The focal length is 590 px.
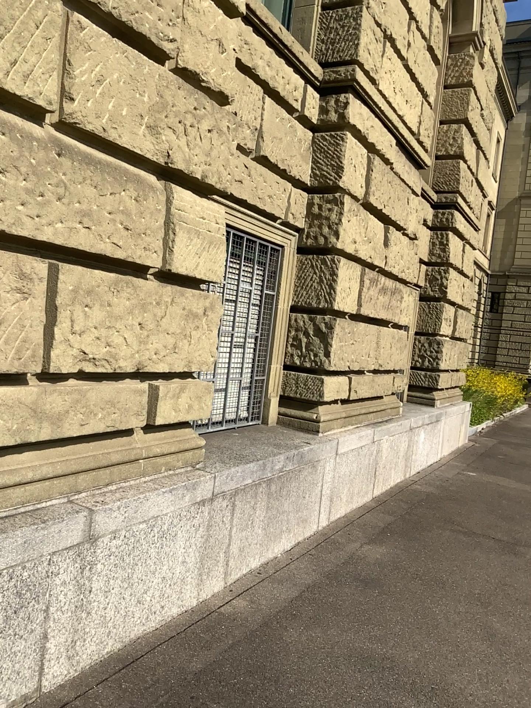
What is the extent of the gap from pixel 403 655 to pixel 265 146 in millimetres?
3358

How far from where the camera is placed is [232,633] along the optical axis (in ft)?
9.71

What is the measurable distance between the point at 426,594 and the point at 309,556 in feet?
2.70

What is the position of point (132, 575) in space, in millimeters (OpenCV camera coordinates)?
(-617, 1072, 2764)

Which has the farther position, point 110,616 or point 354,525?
point 354,525

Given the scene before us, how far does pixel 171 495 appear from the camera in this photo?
2.98 m

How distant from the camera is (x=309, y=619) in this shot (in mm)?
3193

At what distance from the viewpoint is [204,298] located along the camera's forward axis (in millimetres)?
3205

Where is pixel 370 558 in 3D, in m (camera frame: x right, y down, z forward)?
(0.76, 1.52, 4.24)

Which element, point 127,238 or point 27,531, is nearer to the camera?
point 27,531

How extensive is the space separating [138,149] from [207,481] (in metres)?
1.75

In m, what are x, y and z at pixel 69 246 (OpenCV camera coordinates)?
(-0.80, -0.41, 2.40)

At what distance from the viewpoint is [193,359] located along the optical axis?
128 inches

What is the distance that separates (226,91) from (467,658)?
131 inches

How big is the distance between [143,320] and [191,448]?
35.2 inches

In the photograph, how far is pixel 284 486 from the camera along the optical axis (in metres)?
4.19

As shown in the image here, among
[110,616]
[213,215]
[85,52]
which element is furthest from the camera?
[213,215]

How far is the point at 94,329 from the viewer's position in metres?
2.57

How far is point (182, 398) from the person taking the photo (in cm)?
321

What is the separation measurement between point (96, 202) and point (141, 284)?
45 cm

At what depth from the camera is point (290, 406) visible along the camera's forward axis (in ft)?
16.4

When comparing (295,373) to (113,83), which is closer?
(113,83)

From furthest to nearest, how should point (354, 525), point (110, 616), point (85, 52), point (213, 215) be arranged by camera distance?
point (354, 525) > point (213, 215) > point (110, 616) > point (85, 52)
